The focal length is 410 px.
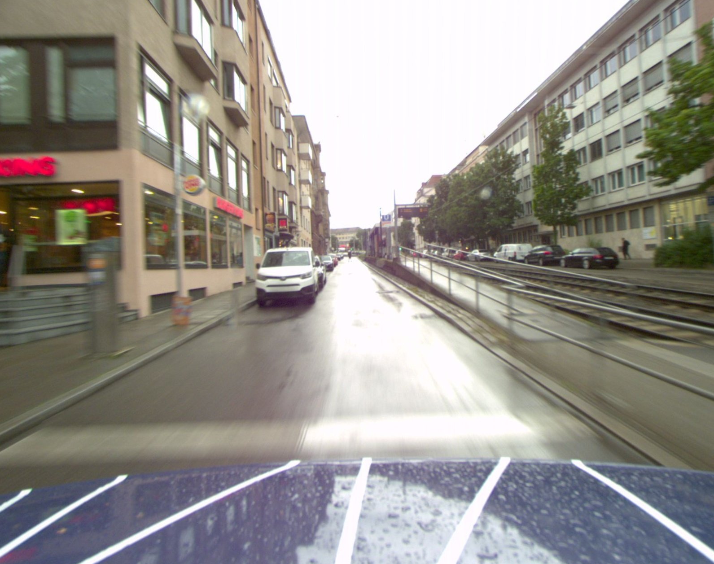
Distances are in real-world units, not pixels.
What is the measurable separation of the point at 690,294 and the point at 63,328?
55.1 ft

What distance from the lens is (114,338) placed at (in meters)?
6.33

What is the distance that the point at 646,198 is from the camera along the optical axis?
28073 mm

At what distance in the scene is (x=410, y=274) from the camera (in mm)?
17280

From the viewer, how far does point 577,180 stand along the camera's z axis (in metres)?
34.2

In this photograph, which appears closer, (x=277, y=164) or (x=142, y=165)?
(x=142, y=165)

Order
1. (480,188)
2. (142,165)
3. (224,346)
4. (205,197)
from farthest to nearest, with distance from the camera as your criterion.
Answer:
(480,188)
(205,197)
(142,165)
(224,346)

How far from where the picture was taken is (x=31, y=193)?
10.7m

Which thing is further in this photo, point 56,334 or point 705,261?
point 705,261

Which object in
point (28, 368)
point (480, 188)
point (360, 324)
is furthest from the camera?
point (480, 188)

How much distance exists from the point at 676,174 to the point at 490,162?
103 feet

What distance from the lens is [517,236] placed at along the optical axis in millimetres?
52910

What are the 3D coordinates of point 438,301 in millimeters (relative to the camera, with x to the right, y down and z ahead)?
(2333, 524, 11636)

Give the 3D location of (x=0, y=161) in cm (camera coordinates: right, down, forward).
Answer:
(-837, -286, 968)

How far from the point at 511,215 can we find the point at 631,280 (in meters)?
30.6

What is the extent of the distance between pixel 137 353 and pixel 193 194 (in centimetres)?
667

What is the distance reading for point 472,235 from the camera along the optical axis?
63227 millimetres

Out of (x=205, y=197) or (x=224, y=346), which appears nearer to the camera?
(x=224, y=346)

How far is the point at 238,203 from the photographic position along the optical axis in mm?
19288

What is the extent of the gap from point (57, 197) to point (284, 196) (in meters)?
19.6

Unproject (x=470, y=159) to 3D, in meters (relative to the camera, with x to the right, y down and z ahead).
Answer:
(21.34, -23.02, 74.52)

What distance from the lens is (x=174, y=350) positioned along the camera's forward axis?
7199 millimetres

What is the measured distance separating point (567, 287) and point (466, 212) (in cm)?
3385
